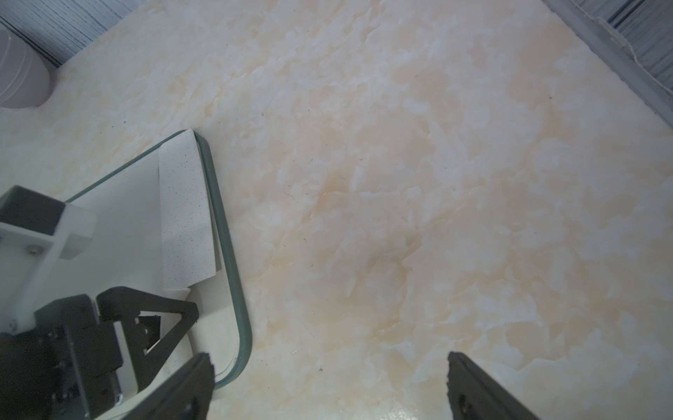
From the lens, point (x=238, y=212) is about 0.25 m away.
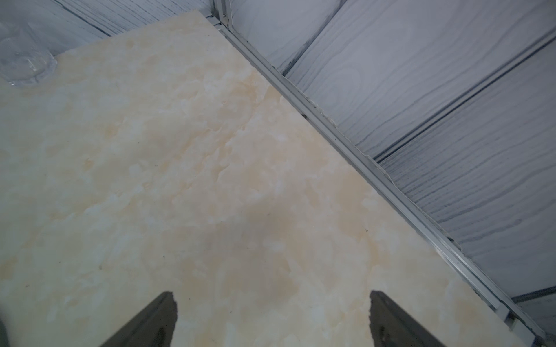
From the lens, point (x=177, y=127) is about 0.27 m away.
